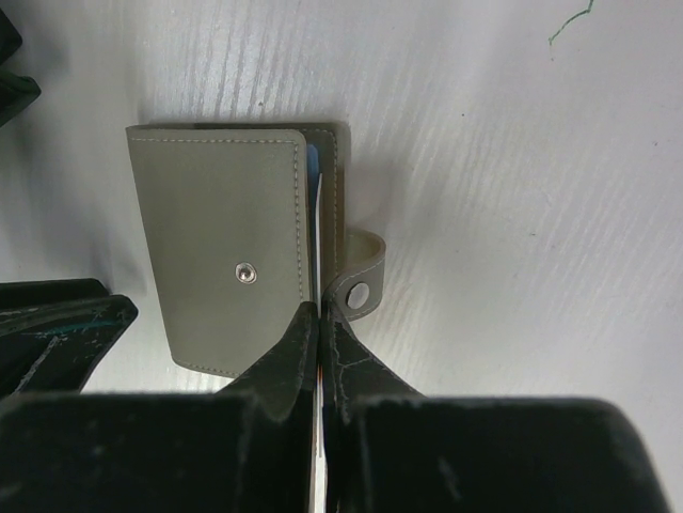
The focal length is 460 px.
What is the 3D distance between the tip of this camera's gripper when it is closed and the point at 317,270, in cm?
2.1

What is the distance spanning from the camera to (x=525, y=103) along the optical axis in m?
0.158

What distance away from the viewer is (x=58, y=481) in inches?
1.17

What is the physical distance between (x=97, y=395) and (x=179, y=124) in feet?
0.529

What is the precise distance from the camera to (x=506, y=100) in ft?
0.520

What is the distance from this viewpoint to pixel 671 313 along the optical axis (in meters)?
0.180

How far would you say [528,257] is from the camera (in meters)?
0.179

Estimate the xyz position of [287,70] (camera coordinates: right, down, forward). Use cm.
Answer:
(-1.9, -6.6, 16.3)

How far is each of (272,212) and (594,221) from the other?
0.382 feet

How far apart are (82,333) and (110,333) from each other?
0.013 metres

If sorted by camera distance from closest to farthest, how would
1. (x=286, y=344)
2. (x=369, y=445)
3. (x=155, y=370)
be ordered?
1. (x=369, y=445)
2. (x=286, y=344)
3. (x=155, y=370)

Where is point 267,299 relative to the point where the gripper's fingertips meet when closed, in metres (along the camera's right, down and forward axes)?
(-0.021, -0.001, 0.024)

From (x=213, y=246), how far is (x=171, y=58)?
0.071 m

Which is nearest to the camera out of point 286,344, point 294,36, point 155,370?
point 286,344

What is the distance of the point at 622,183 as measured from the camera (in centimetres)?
16.4

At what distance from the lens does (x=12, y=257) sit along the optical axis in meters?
0.212

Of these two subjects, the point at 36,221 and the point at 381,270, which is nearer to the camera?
the point at 381,270

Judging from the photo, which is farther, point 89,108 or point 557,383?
point 557,383

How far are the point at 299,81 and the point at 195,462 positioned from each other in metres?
0.154

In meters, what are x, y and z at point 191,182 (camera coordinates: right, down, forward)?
(-0.053, -0.026, 0.162)

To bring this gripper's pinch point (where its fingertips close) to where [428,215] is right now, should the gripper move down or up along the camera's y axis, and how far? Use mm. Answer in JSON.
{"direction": "up", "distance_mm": 33}

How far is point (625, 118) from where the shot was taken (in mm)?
156

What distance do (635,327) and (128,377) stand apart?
23.3cm

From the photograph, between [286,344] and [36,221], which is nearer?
[286,344]

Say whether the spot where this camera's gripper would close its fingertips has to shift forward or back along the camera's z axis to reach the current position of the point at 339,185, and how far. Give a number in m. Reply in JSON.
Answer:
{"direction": "forward", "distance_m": 0.024}

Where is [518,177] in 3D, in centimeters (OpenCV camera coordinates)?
(6.3, -2.8, 16.8)

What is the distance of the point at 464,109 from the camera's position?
16.1 centimetres
